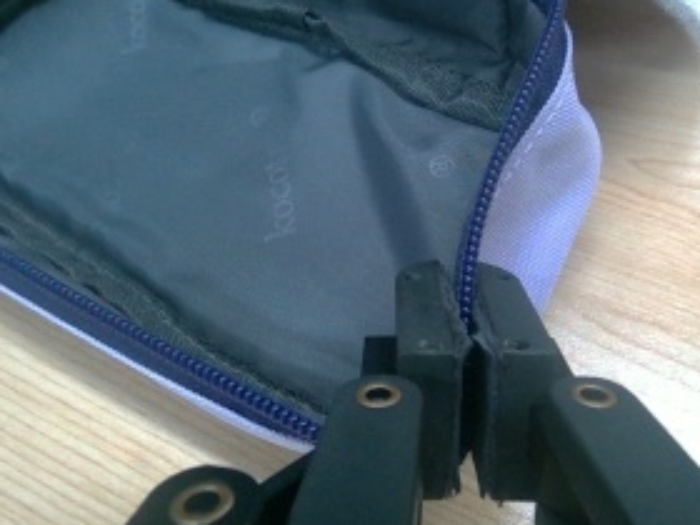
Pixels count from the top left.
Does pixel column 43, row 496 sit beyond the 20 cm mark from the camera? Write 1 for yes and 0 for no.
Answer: 0
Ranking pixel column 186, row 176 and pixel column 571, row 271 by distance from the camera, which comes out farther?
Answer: pixel column 186, row 176
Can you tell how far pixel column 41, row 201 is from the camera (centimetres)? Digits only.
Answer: 15.8
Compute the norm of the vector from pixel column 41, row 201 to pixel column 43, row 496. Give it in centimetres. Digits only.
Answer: 7.7
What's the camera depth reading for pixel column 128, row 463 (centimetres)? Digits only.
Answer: 12.6
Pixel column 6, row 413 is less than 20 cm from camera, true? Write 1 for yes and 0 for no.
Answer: 1
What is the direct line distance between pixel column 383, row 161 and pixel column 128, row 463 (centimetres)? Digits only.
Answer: 9.2
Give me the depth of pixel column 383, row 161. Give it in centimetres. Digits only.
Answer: 13.7
